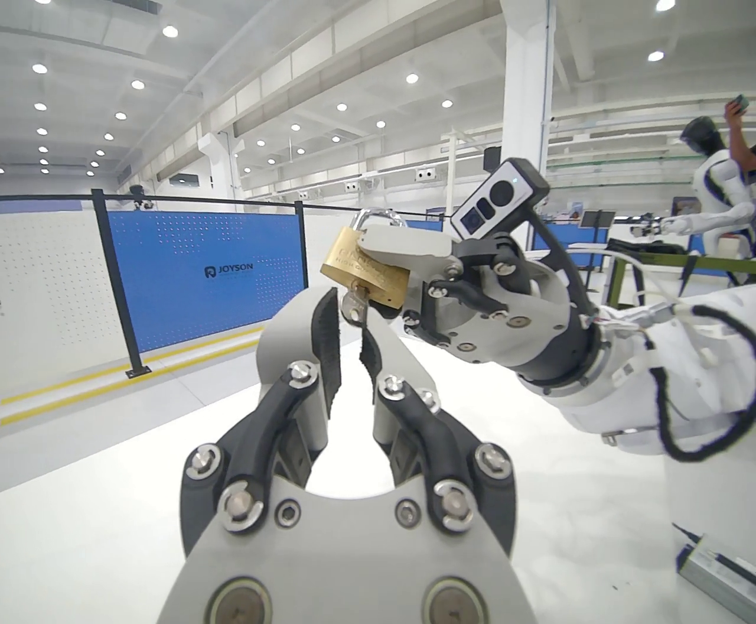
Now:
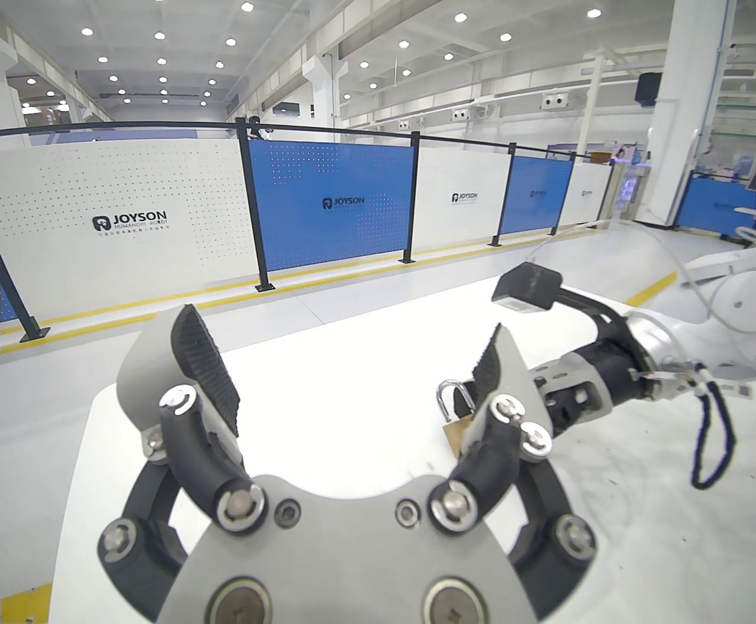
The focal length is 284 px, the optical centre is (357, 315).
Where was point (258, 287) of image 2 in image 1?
[130, 372]
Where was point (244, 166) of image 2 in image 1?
[106, 239]
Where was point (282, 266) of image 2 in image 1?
[159, 344]
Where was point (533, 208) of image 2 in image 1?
hidden
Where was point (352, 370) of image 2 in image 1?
[104, 521]
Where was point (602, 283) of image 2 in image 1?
hidden
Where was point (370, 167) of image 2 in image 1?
[258, 234]
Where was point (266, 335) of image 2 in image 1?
[130, 434]
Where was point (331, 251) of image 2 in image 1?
[222, 321]
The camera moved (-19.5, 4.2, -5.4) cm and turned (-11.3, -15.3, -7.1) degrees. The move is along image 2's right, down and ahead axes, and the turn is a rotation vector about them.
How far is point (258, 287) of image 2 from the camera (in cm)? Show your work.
Same point in image 1: (130, 372)
Lens distortion: too large to triangulate
Depth ≈ 222.0 cm
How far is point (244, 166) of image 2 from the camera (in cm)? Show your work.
Same point in image 1: (106, 239)
Lens distortion: too large to triangulate
Depth ≈ 184.1 cm
